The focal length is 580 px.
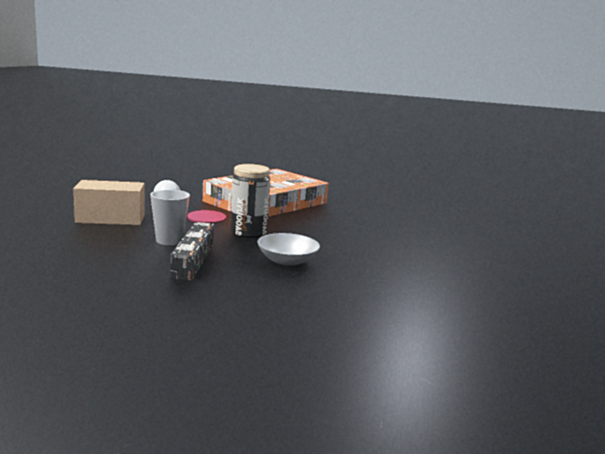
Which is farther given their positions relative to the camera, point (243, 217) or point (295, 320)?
point (243, 217)

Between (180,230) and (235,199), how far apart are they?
0.466ft

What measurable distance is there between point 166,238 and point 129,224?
15.9 cm

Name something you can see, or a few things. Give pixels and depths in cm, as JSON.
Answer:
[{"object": "box", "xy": [109, 202], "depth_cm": 126.2}, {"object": "bowl", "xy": [288, 247], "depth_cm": 119.4}, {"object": "cup", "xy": [169, 215], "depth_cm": 115.4}, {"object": "jar", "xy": [250, 200], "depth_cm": 123.5}]

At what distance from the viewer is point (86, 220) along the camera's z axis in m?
1.27

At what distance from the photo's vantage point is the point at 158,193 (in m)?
1.20

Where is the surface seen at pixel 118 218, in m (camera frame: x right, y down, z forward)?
(-0.415, -0.019, 1.276)

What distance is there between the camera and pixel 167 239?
117.5 centimetres

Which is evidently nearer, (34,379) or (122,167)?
(34,379)

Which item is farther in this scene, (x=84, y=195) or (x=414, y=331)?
(x=84, y=195)

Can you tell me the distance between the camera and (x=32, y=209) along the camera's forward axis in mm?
1332

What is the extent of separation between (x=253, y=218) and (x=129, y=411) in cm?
64.4

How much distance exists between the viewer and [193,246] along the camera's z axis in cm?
105.1

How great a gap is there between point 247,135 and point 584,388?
79.20 inches

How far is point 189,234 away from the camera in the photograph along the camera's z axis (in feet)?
3.65

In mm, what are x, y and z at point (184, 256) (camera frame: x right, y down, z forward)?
(-209, 52, 1006)

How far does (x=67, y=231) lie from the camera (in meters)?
1.21

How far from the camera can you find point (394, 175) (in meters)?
2.02
